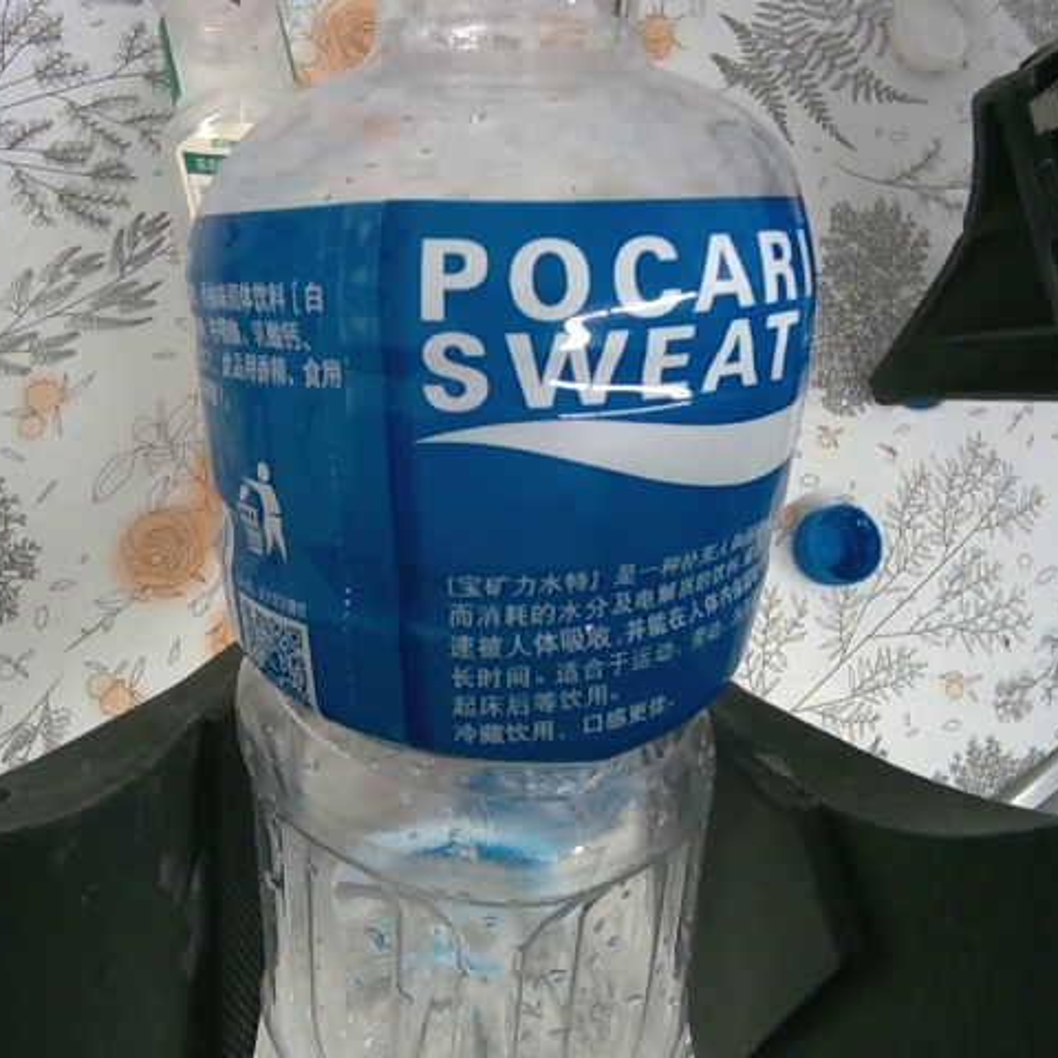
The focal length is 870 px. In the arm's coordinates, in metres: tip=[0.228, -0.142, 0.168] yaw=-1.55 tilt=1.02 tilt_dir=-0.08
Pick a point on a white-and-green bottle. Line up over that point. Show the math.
White-and-green bottle: pixel (217, 91)
Where the gripper would land: (468, 639)
Error right in the image ≈ -0.063 m
Error up in the image ≈ 0.174 m
Image right, in the arm's axes = (cos(yaw), sin(yaw)) = (cos(-1.55), sin(-1.55)) = (0.021, -1.000)
Image up, in the arm's axes = (-sin(yaw), cos(yaw)) = (1.000, 0.021)
Move = error right · image right + error up · image up = -0.063 · (0.021, -1.000) + 0.174 · (1.000, 0.021) = (0.173, 0.067) m
Goal = tip + move = (0.228, -0.142) + (0.173, 0.067) = (0.401, -0.075) m
Length of the move = √(0.173² + 0.067²) = 0.186 m
Lined up already (within 0.02 m)? 0.186 ≥ 0.02, so no
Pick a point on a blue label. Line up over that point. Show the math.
Blue label: pixel (492, 441)
Where the gripper would land: (468, 639)
Error right in the image ≈ -0.011 m (measured in the arm's xy plane; from this camera angle, the point appears right of the landing spot)
Error up in the image ≈ 0.014 m
Image right, in the arm's axes = (cos(yaw), sin(yaw)) = (cos(-1.55), sin(-1.55)) = (0.021, -1.000)
Image up, in the arm's axes = (-sin(yaw), cos(yaw)) = (1.000, 0.021)
Move = error right · image right + error up · image up = -0.011 · (0.021, -1.000) + 0.014 · (1.000, 0.021) = (0.014, 0.011) m
Goal = tip + move = (0.228, -0.142) + (0.014, 0.011) = (0.242, -0.131) m
Length of the move = √(0.014² + 0.011²) = 0.018 m
Lined up already (within 0.02 m)? 0.018 < 0.02, so yes
